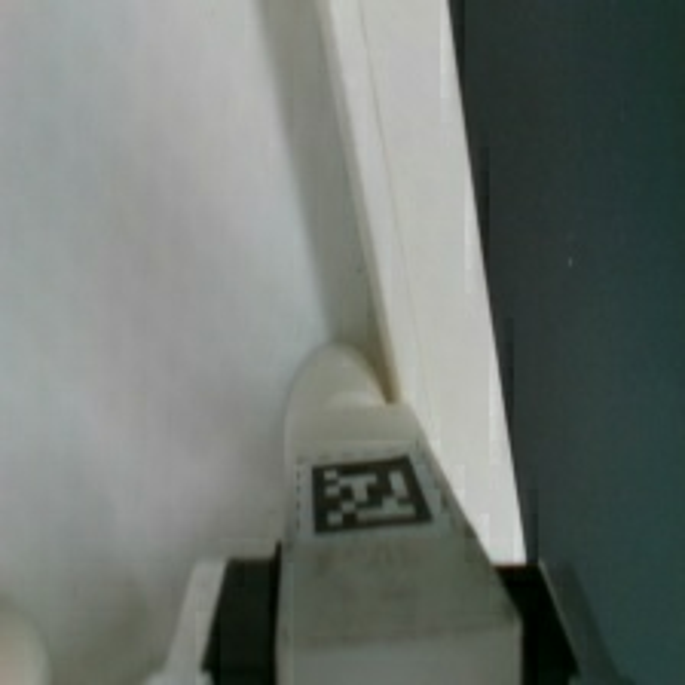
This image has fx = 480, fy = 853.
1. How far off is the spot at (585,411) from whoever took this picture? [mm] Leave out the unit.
180
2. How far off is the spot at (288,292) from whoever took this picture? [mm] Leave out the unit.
148
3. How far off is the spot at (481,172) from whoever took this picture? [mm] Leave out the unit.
158
